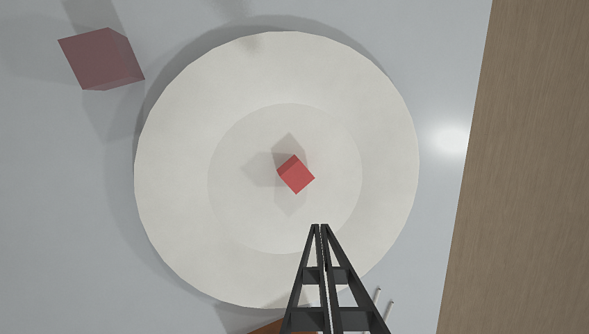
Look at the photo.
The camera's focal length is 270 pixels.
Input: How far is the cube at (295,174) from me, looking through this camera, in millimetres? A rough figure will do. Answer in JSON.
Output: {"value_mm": 215}
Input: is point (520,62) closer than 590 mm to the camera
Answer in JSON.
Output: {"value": false}
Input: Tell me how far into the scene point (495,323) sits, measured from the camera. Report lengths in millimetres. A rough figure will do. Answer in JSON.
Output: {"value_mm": 1359}
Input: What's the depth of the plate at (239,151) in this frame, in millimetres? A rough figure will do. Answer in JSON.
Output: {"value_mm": 223}
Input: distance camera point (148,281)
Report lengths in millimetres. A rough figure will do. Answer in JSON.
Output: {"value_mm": 239}
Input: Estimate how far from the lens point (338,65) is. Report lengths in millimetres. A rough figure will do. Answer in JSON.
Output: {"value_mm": 213}
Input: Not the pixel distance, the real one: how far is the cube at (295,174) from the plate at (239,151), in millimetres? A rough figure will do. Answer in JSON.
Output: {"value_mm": 51}
